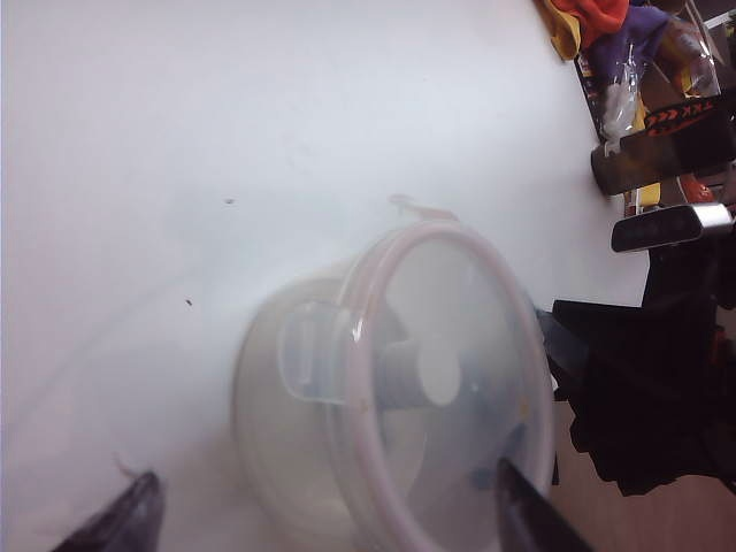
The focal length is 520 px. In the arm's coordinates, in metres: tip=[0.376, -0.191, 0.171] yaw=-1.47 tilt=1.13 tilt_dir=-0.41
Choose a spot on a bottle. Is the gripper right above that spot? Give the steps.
Bottle: at (426, 373)
Where the gripper would land: (62, 486)
Gap right in the picture ≈ 0.118 m
Gap up in the picture ≈ 0.051 m
Picture right, in the arm's axes = (cos(yaw), sin(yaw)) = (cos(-1.47), sin(-1.47)) = (0.101, -0.995)
Picture up, in the arm's axes = (-sin(yaw), cos(yaw)) = (0.995, 0.101)
Move = gap right · picture right + gap up · picture up = 0.118 · (0.101, -0.995) + 0.051 · (0.995, 0.101) = (0.063, -0.112) m
New position = tip + move = (0.376, -0.191) + (0.063, -0.112) = (0.439, -0.303) m
Distance to move = √(0.063² + (-0.112)²) = 0.129 m
Lined up (within 0.02 m)? 0.129 ≥ 0.02, so no
